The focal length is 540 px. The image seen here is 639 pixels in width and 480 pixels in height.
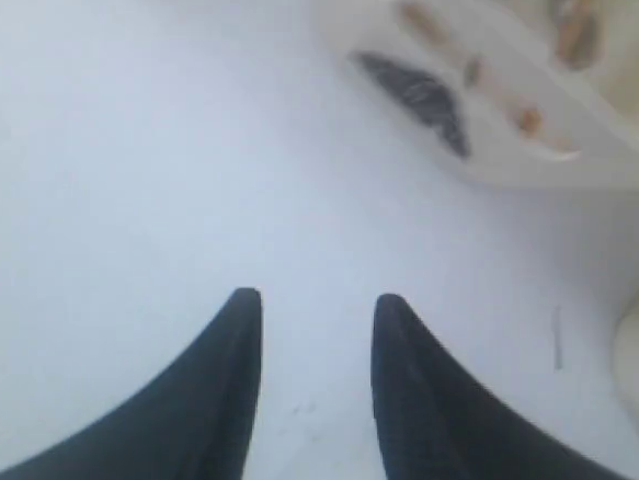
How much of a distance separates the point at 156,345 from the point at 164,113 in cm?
11.7

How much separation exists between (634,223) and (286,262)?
0.700ft

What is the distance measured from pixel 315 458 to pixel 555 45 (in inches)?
10.48

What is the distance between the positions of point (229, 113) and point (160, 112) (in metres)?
0.035

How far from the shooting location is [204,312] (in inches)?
10.79

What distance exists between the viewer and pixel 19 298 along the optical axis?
258mm

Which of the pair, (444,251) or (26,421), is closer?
(26,421)

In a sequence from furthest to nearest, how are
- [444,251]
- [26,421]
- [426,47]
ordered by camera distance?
[444,251] > [26,421] > [426,47]

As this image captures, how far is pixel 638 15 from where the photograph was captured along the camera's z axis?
31.9cm

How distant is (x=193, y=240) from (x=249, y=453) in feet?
0.357

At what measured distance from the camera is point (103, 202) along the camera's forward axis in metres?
0.268

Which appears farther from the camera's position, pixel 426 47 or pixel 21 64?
pixel 21 64

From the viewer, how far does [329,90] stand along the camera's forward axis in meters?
0.296

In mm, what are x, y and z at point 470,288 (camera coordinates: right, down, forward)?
(85, 27, 304)

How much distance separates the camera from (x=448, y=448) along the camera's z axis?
81mm

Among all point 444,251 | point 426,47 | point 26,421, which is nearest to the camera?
point 426,47

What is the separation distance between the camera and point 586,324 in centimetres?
31.6

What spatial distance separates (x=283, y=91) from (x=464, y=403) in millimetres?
235

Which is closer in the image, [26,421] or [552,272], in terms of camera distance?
[26,421]

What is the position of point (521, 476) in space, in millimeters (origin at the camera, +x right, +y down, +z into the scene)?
(24, 28, 66)

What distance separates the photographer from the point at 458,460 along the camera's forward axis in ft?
0.250

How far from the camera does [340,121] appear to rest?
0.971ft

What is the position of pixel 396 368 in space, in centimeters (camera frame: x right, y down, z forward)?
(1.6, 2.7, 11.5)
